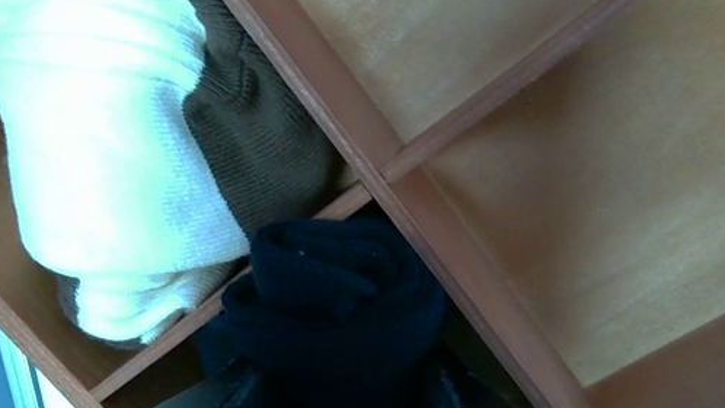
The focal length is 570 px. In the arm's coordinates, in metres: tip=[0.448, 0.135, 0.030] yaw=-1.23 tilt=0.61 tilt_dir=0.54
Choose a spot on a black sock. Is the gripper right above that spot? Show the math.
Black sock: pixel (337, 346)
Spot straight below the gripper: (355, 345)
Error right in the picture ≈ 0.003 m
Error up in the picture ≈ 0.016 m
Picture right, in the arm's axes = (cos(yaw), sin(yaw)) = (cos(-1.23), sin(-1.23)) = (0.334, -0.942)
Picture up, in the arm's axes = (-sin(yaw), cos(yaw)) = (0.942, 0.334)
Move = error right · picture right + error up · picture up = 0.003 · (0.334, -0.942) + 0.016 · (0.942, 0.334) = (0.016, 0.003) m
Target = tip + move = (0.448, 0.135) + (0.016, 0.003) = (0.464, 0.138) m
Length of the move = √(0.016² + 0.003²) = 0.016 m
Lined up (within 0.02 m)? 0.016 < 0.02, so yes
